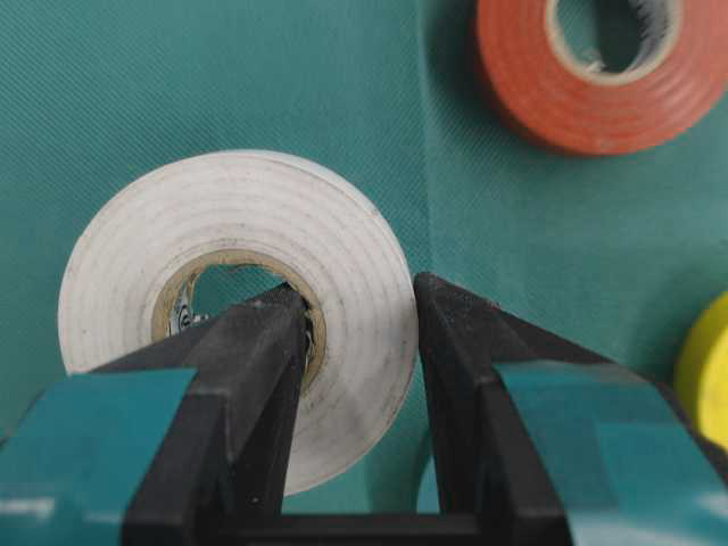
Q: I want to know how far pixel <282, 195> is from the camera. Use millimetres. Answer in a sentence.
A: From where the picture was taken, pixel <282, 195> is about 136 millimetres away.
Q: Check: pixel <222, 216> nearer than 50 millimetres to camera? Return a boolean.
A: False
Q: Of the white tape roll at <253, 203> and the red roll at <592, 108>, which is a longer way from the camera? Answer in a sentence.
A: Of the white tape roll at <253, 203> and the red roll at <592, 108>, the more remote from the camera is the red roll.
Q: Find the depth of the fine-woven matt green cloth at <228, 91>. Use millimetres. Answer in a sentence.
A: The camera is separated from the fine-woven matt green cloth at <228, 91> by 227 millimetres.
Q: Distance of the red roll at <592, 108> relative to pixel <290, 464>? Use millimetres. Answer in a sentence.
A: A straight line from pixel <290, 464> to the red roll at <592, 108> would be 136 millimetres long.
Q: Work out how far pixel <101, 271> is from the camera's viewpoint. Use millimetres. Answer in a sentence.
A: From the lens, pixel <101, 271> is about 136 millimetres away.
